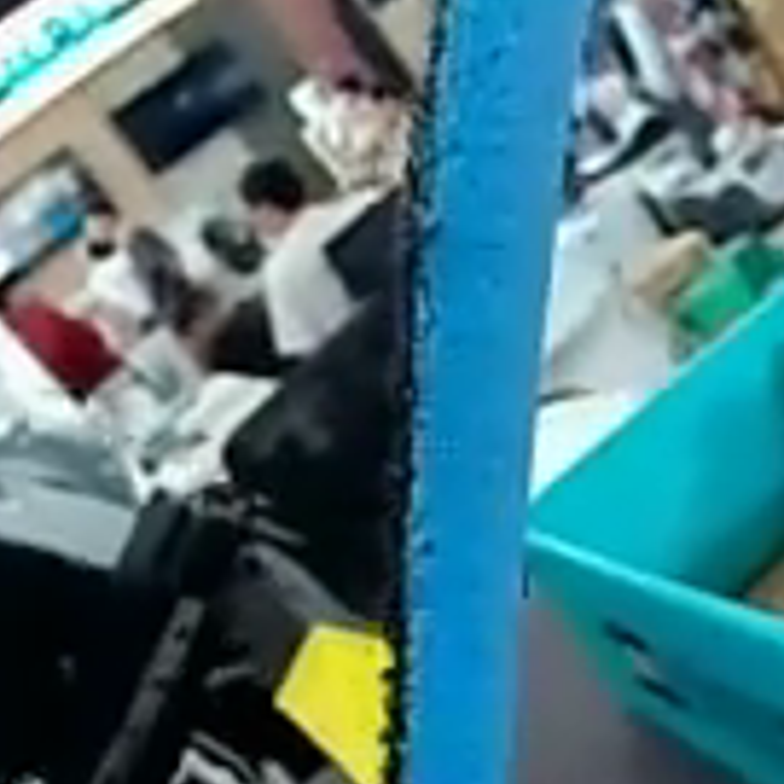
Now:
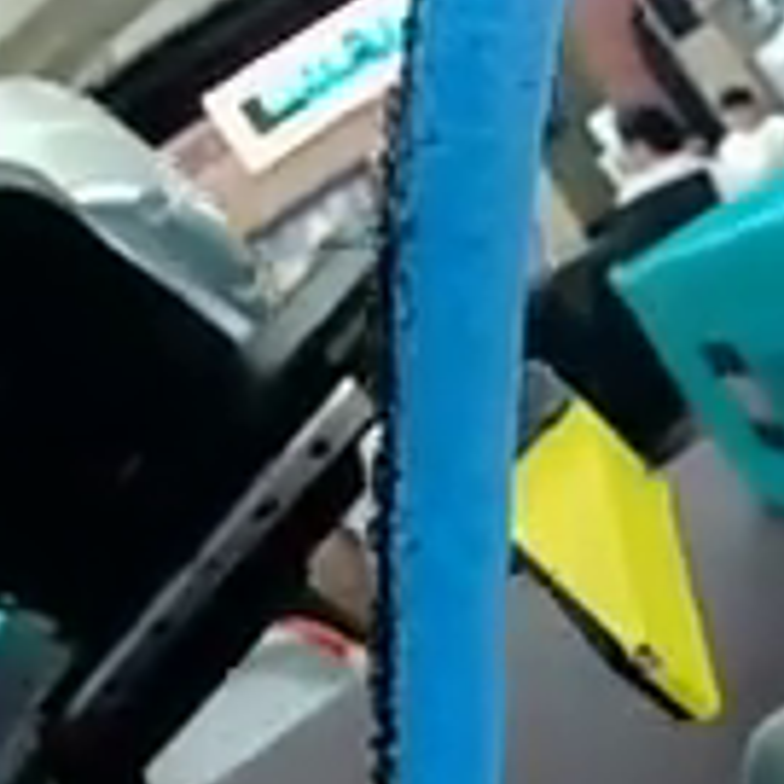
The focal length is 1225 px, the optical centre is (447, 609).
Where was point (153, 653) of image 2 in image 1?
moved
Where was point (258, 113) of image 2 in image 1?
out of view
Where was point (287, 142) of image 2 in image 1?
out of view
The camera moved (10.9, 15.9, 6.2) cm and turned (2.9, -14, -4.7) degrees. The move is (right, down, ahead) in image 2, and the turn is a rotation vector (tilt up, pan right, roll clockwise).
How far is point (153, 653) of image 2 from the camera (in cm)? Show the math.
Same point in image 1: it moved, so can't triangulate
Depth: about 22.2 cm
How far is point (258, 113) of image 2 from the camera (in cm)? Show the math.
Same point in image 1: out of view, so can't triangulate
Depth: about 675.9 cm
